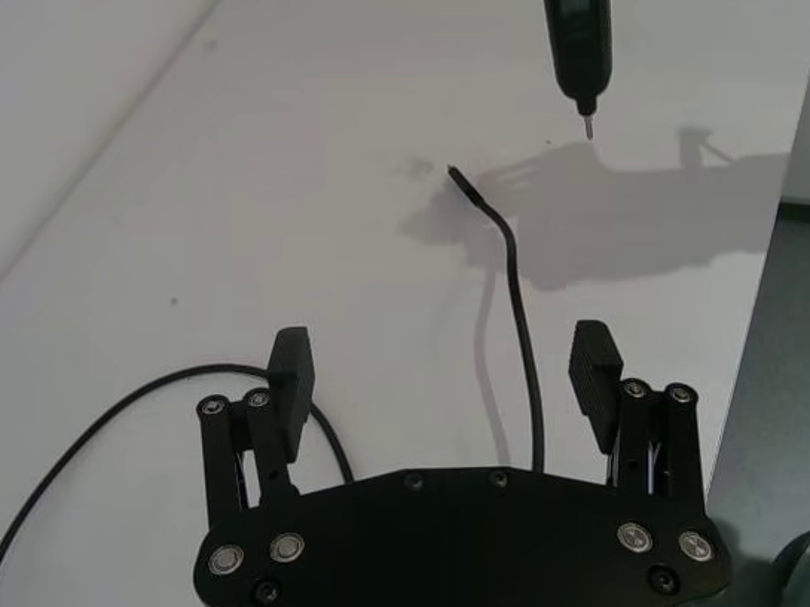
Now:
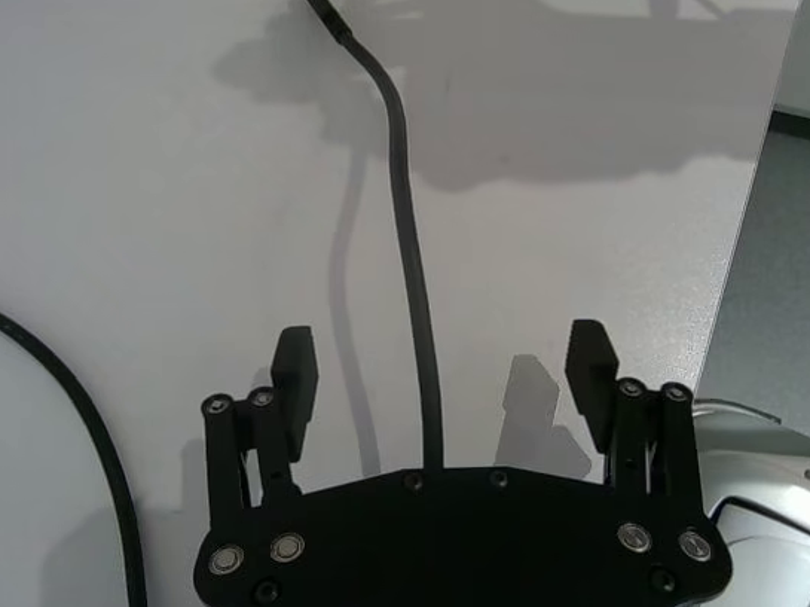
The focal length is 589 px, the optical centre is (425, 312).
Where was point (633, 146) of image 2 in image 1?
[674, 251]
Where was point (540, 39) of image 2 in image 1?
[606, 190]
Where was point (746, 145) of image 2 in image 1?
[756, 241]
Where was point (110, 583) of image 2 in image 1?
hidden
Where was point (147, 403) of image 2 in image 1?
[363, 429]
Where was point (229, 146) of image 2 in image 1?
[409, 273]
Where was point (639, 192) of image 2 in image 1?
[680, 281]
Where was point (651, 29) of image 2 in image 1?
[683, 175]
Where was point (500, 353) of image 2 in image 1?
hidden
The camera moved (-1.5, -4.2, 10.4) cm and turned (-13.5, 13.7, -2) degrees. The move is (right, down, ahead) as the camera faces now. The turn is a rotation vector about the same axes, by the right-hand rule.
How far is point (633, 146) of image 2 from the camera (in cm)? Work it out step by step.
In image 1: (674, 251)
Lens distortion: small
Corrected for the turn = (674, 251) rotated by (13.5, -13.7, 2) degrees = (532, 120)
Disparity in x = 532 - 633 = -101 px
Pixels from centre = 532 - 425 = 107 px
Depth = (focal length * move right - pixels from centre * move ahead) / disparity = (589 * (-1.5) - 107 * 10.4) / (-101) = (-883.5 - 1112.8) / (-101) = -1996.3 / (-101) = 19.8 cm
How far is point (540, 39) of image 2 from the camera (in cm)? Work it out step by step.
In image 1: (606, 190)
Lens distortion: small
Corrected for the turn = (606, 190) rotated by (13.5, -13.7, 2) degrees = (474, 48)
Disparity in x = 474 - 540 = -66 px
Pixels from centre = 474 - 425 = 49 px
Depth = (focal length * move right - pixels from centre * move ahead) / disparity = (589 * (-1.5) - 49 * 10.4) / (-66) = (-883.5 - 509.6) / (-66) = -1393.1 / (-66) = 21.1 cm
